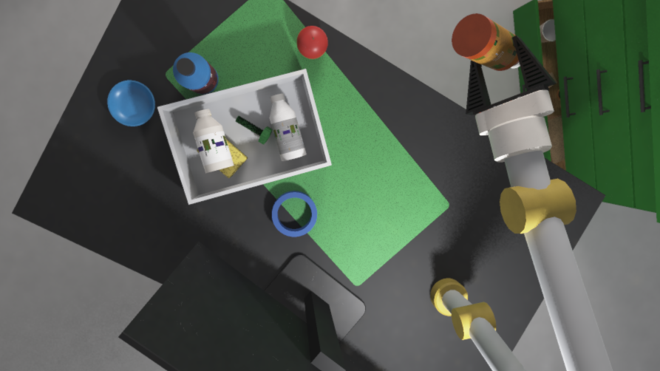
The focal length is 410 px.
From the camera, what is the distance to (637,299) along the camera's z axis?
201.4 cm

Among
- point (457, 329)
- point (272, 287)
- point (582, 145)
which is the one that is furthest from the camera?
point (582, 145)

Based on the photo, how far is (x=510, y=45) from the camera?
0.55 metres

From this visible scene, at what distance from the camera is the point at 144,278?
174.5 centimetres

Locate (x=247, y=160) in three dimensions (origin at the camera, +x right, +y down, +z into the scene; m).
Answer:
(-0.180, -0.054, 0.891)

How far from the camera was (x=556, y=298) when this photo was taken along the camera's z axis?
500mm

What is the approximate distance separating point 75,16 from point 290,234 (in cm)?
138.5

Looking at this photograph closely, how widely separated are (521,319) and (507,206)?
604 mm

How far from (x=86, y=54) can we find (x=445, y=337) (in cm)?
166.0

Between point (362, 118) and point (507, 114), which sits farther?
point (362, 118)

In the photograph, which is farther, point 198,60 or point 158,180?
point 158,180

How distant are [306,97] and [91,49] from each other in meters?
1.21

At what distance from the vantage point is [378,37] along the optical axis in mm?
1730

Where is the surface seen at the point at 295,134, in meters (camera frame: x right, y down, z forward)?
(-0.073, -0.105, 0.845)

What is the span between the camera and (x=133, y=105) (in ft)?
2.80

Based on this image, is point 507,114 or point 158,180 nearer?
point 507,114

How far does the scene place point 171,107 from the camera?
794 mm

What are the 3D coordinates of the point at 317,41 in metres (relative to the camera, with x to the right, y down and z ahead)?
(-0.026, -0.293, 0.822)

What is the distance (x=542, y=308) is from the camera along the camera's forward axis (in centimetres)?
196.5

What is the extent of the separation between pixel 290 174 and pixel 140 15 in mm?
449

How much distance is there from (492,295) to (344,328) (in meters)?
0.37

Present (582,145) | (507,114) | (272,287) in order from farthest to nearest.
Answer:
(582,145)
(272,287)
(507,114)

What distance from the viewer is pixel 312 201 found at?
0.90 meters
